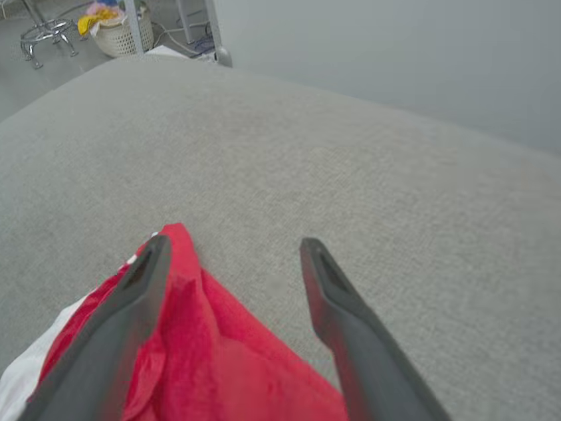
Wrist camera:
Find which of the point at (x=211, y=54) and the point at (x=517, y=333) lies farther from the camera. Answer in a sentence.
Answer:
It's the point at (x=211, y=54).
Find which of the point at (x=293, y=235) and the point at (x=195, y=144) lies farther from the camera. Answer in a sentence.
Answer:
It's the point at (x=195, y=144).
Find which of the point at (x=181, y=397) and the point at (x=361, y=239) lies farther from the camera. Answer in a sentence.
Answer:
It's the point at (x=361, y=239).
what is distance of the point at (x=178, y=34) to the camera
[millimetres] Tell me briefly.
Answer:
Approximately 1518mm.
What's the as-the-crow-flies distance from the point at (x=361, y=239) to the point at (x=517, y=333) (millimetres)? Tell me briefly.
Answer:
Roughly 100mm in a straight line.
